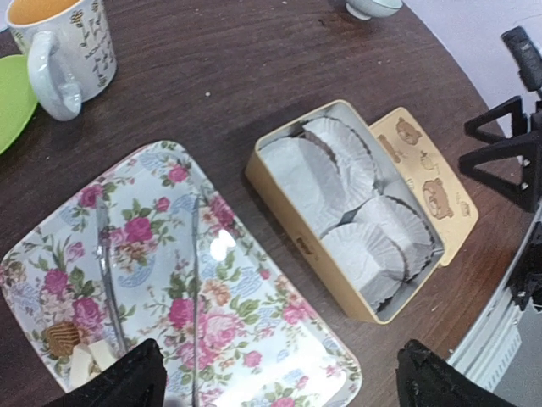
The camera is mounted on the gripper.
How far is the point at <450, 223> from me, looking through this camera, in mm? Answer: 315 mm
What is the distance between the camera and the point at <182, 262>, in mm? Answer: 228 mm
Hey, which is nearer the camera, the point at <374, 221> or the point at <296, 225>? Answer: The point at <296, 225>
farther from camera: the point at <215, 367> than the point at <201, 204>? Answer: No
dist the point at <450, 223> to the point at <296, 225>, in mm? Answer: 217 mm
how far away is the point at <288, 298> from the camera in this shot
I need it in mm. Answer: 239 mm
